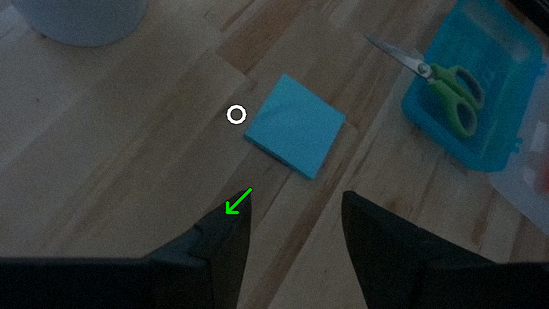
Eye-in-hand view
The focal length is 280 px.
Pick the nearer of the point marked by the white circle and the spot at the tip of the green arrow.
The spot at the tip of the green arrow.
